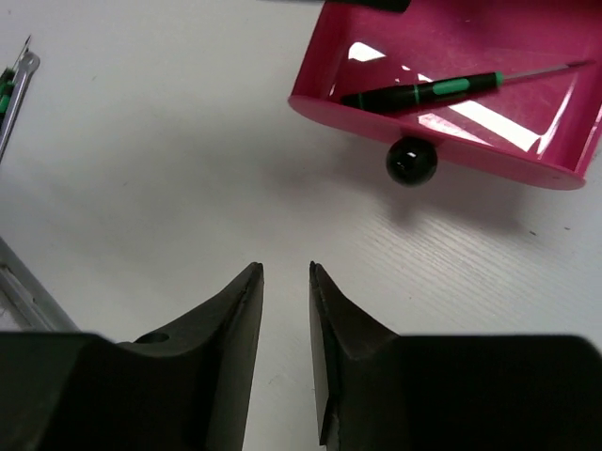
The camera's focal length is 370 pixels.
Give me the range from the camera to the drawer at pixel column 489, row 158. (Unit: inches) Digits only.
8.2
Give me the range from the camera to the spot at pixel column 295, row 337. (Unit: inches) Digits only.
11.5
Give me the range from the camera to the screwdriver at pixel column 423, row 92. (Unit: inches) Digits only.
9.1
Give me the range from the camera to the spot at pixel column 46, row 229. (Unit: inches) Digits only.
15.2
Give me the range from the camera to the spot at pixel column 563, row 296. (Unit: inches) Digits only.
9.8
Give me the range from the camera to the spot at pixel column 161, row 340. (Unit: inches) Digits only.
2.9
